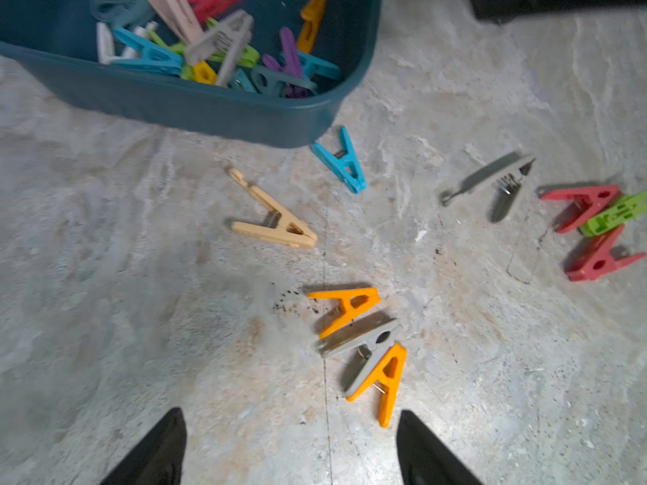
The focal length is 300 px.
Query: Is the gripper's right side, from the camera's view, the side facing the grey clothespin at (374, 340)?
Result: Yes
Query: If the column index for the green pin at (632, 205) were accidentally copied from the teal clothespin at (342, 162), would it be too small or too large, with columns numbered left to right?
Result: Too small
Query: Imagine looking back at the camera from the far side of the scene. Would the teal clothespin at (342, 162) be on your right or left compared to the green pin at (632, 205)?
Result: Right
